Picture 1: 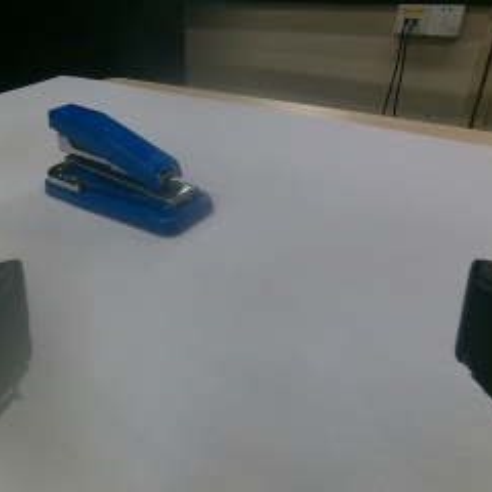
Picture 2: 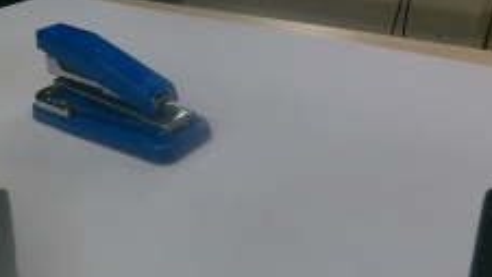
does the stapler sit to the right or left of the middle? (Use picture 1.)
Left

